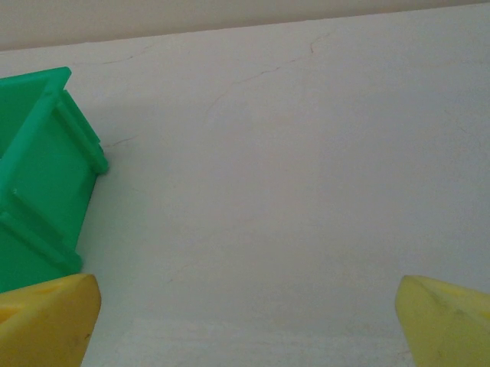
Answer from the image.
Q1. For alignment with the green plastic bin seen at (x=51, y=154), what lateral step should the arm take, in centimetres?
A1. Roughly 12.6 centimetres to the left.

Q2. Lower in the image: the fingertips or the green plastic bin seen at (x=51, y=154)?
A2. The fingertips are lower in the image.

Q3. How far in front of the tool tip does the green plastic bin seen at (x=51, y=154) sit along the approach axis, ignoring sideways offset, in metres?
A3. Approximately 0.110 metres.

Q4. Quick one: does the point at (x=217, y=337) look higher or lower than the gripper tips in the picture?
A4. The point at (x=217, y=337) is lower in the picture.

